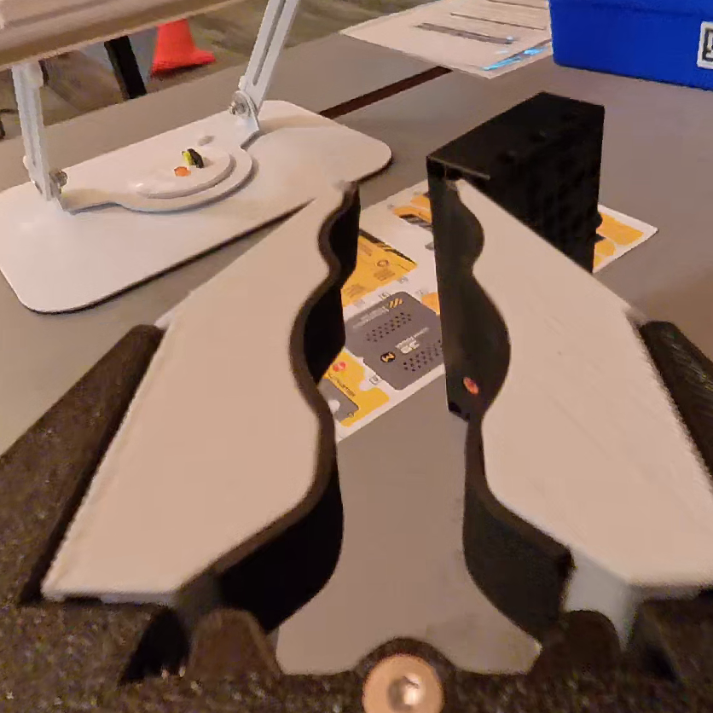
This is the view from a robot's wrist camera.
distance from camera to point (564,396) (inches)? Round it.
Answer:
3
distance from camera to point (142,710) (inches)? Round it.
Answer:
2
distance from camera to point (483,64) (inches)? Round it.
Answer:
20
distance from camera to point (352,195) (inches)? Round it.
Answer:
5
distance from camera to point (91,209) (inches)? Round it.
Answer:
16
